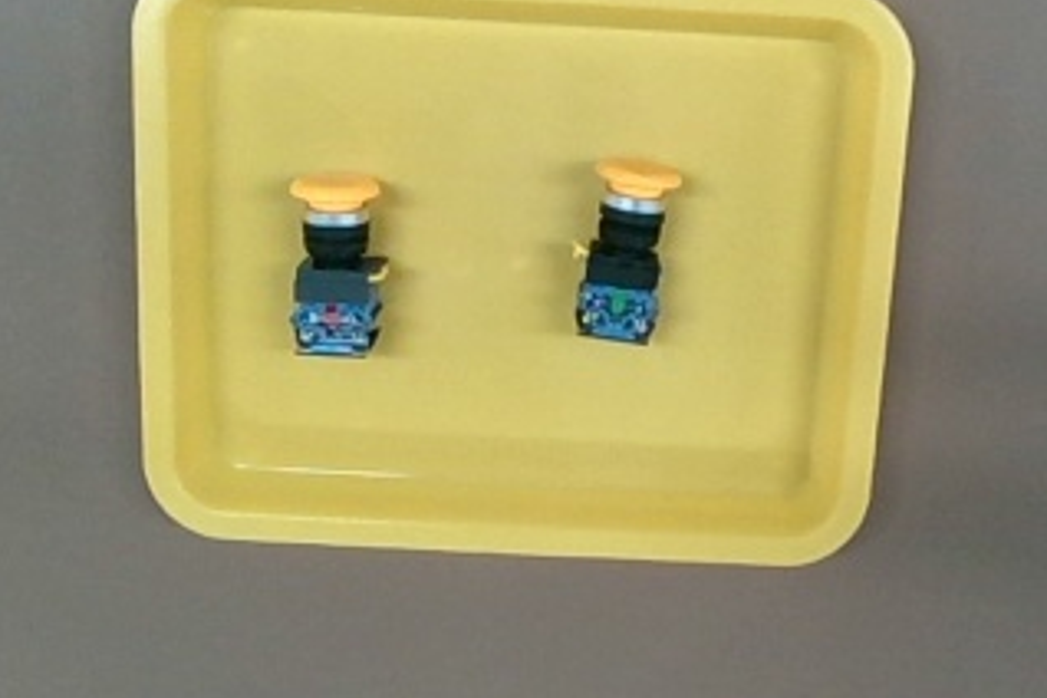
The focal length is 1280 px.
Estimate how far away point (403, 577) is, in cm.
62.3
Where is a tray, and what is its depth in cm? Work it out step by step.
Pixel: (488, 429)
Opposite edges: (140, 241), (889, 277)
Span in the image = sqrt((889 - 140)^2 + (277 - 241)^2) = 750 px
Actual span: about 33.5 cm
Depth = focal length * actual span / span in the image = 1280 * 33.5 / 750 = 57.2 cm
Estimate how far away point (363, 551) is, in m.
0.620
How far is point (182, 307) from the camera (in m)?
0.579
